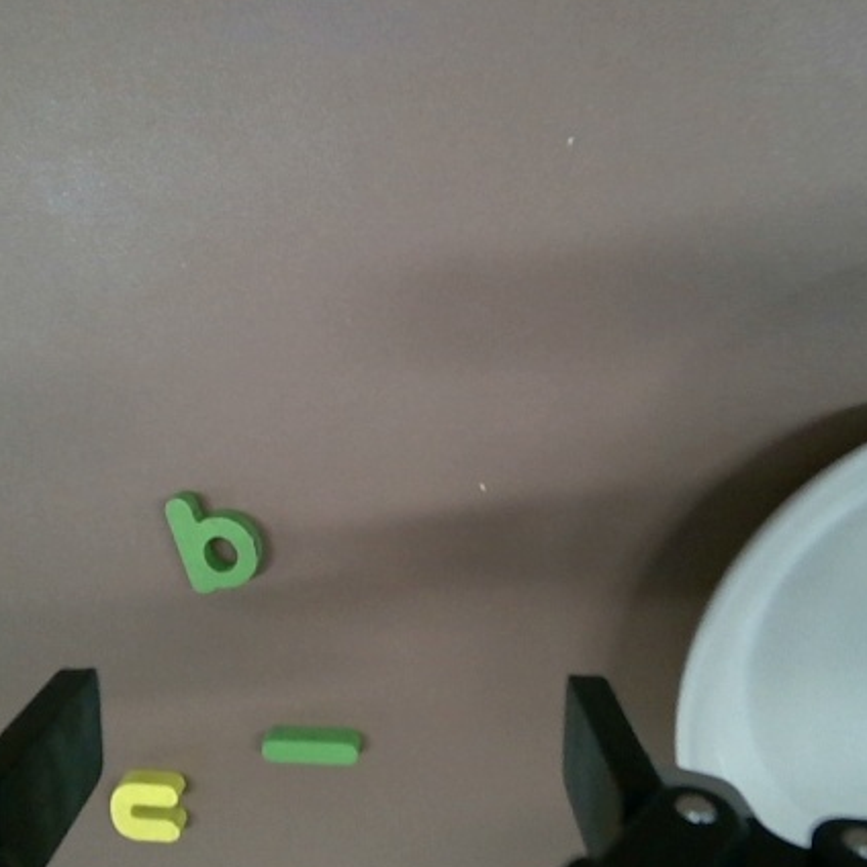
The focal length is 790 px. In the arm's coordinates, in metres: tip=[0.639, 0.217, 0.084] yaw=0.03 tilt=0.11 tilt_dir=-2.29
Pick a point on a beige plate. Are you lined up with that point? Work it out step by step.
Beige plate: pixel (714, 610)
Spot straight below the gripper: (375, 539)
Gap right in the image ≈ 0.097 m
Gap up in the image ≈ -0.010 m
Image right, in the arm's axes = (cos(yaw), sin(yaw)) = (cos(0.03), sin(0.03)) = (1.000, 0.030)
Image up, in the arm's axes = (-sin(yaw), cos(yaw)) = (-0.030, 1.000)
Move = gap right × image right + gap up × image up = 0.097 × (1.000, 0.030) + (-0.010) × (-0.030, 1.000) = (0.097, -0.007) m
Target = tip + move = (0.639, 0.217) + (0.097, -0.007) = (0.736, 0.210) m
Distance to move = √(0.097² + (-0.007)²) = 0.097 m
Lined up (within 0.02 m)? 0.097 ≥ 0.02, so no
